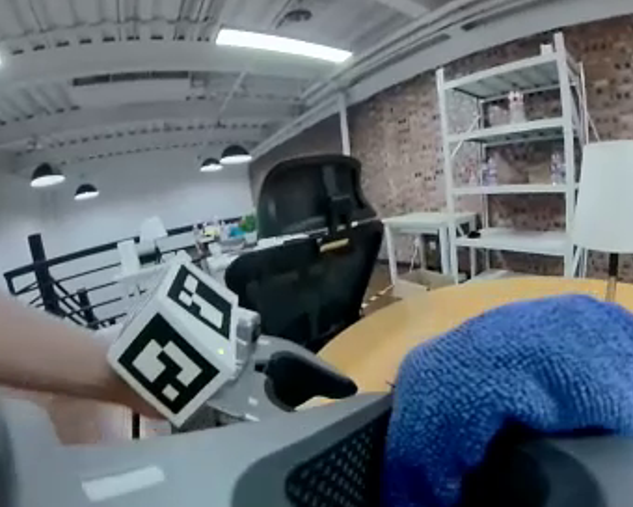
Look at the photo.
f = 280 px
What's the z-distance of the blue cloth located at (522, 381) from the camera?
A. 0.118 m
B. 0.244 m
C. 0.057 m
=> C
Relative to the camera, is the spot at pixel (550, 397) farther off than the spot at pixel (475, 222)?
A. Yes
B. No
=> B
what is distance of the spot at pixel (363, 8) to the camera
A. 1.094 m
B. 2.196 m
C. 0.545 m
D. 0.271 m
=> B
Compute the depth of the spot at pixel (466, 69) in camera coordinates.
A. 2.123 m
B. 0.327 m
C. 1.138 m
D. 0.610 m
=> A
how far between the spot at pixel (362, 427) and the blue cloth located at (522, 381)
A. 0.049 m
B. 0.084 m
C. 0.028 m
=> A
